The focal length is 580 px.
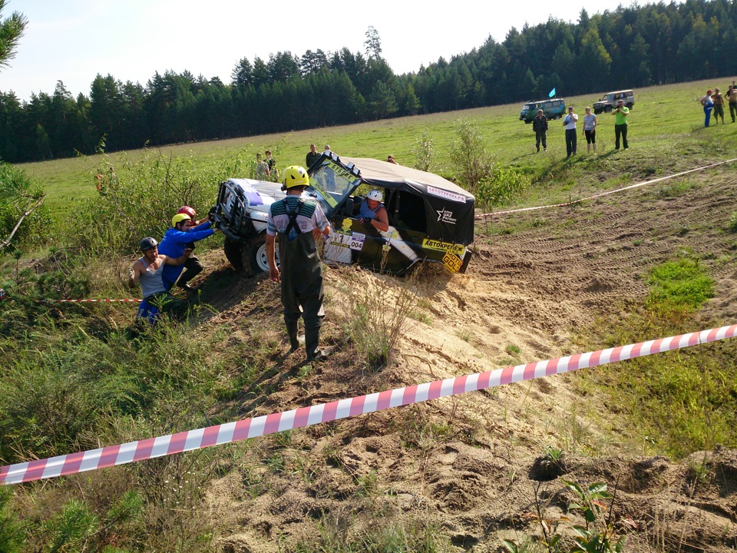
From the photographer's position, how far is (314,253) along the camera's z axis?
19.5 feet

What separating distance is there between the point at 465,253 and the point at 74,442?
708 cm

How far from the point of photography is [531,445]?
499 centimetres

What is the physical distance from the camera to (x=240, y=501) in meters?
4.38

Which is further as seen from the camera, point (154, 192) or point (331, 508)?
point (154, 192)

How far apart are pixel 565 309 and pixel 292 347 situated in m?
5.45

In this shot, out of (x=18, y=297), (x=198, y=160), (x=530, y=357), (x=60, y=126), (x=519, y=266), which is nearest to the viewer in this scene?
(x=530, y=357)

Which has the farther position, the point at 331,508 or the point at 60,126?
the point at 60,126

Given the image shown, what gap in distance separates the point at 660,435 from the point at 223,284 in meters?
6.77

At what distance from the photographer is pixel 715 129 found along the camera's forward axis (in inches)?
822

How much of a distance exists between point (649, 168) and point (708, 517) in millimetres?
14862

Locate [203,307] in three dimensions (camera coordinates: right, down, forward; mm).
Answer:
(-2580, 485, 8969)

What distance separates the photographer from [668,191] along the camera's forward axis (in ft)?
46.7

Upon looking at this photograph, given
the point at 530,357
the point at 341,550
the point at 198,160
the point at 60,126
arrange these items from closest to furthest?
1. the point at 341,550
2. the point at 530,357
3. the point at 198,160
4. the point at 60,126

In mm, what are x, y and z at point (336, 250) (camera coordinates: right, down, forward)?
(-520, -420, 9383)

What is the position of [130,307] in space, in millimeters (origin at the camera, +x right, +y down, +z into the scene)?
(-3947, 517, 9555)

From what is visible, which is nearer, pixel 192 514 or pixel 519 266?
pixel 192 514

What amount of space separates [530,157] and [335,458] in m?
19.9

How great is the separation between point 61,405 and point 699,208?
42.0 ft

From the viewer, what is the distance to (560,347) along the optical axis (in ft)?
28.1

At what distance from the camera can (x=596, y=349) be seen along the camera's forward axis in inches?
333

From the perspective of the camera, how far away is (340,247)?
9375 millimetres

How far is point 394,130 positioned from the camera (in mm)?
53438
